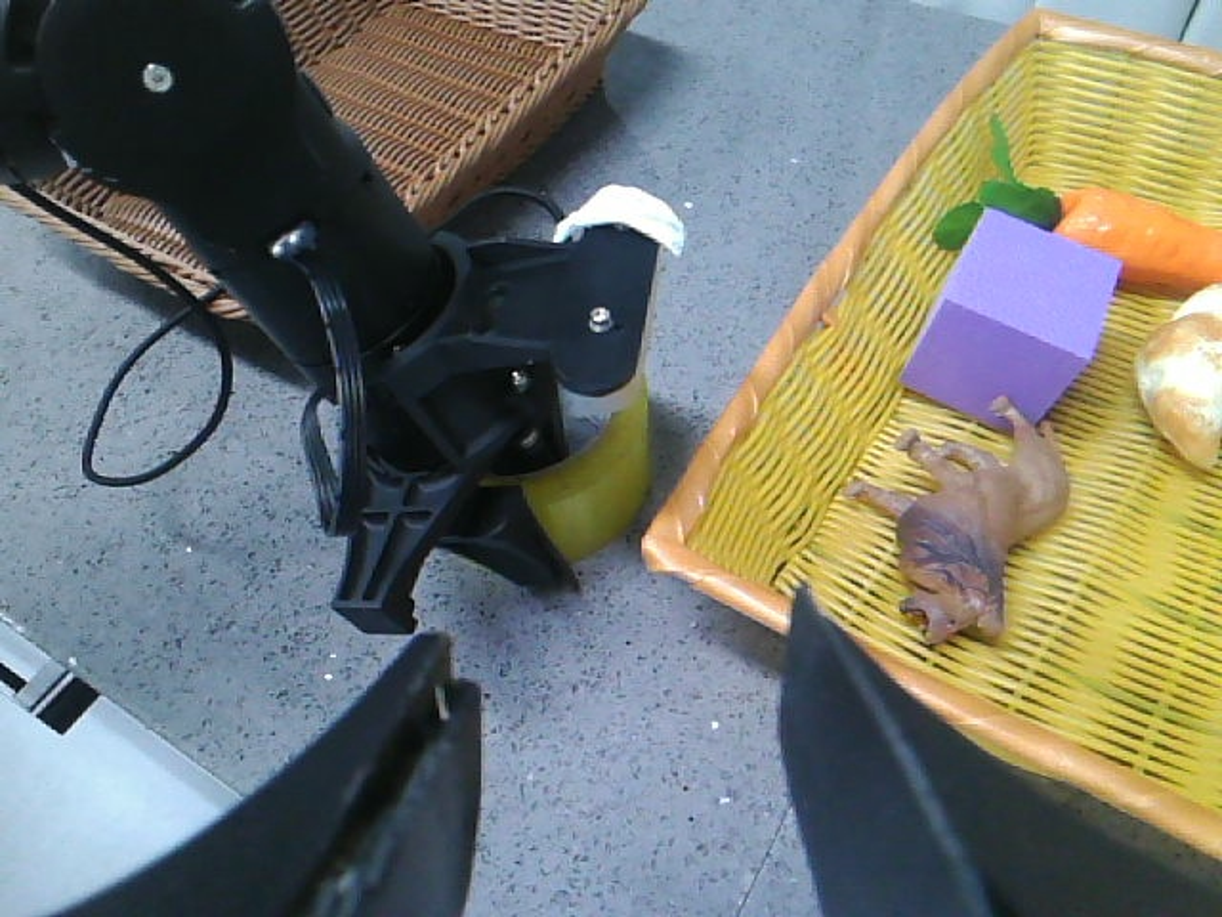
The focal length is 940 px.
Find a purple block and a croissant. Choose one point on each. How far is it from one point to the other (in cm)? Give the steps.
Purple block: at (1020, 314), depth ≈ 37.4 cm
Croissant: at (1180, 354), depth ≈ 38.9 cm
Gap across the image ≈ 7.3 cm
Depth gap = 38.9 − 37.4 = 1.5 cm
Distance = √(gap across the image² + depth gap²) = √(7.3² + 1.5²) = 7.5 cm
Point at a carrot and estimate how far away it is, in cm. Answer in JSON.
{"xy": [1169, 253], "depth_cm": 43.2}
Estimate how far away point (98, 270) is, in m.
0.527
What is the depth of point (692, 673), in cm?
36.4
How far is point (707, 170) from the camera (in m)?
0.554
